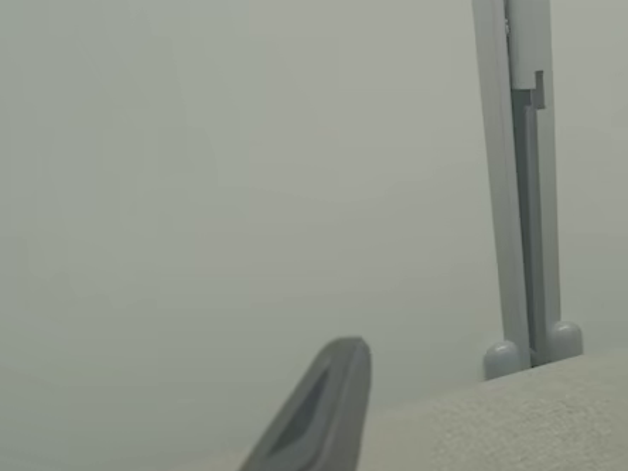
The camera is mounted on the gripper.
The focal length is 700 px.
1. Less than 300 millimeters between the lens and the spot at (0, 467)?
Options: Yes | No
No
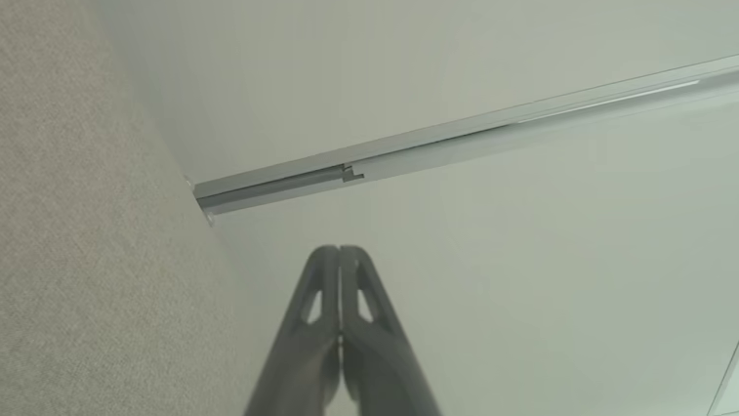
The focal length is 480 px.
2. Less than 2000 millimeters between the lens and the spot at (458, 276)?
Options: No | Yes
Yes
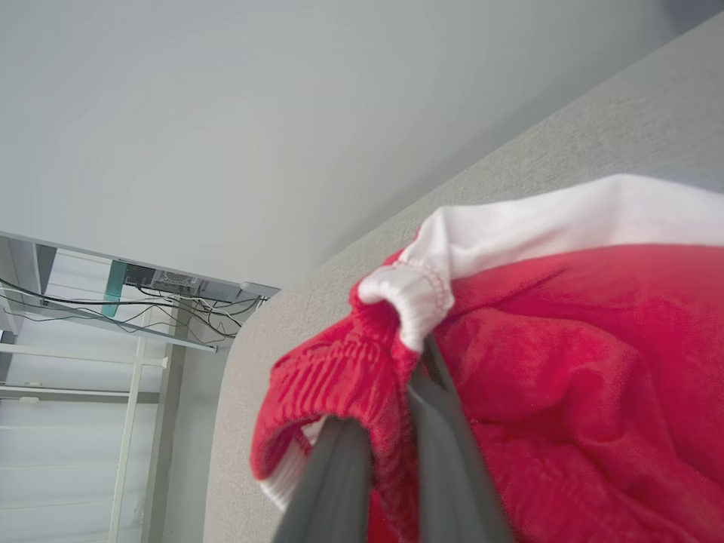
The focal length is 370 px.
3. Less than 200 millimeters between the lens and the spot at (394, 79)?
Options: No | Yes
No
